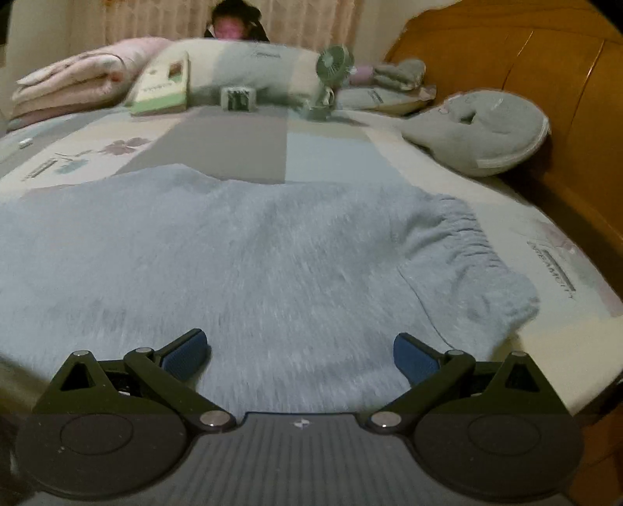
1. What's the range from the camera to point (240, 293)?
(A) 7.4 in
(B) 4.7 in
A
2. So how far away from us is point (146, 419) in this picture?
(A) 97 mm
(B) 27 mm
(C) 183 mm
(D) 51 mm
D
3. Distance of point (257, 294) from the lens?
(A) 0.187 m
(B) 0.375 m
A
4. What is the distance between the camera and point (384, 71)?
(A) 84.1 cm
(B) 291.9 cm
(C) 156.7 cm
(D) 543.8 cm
A
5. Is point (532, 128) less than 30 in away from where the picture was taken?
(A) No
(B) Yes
B
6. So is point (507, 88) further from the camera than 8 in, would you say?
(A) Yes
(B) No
A
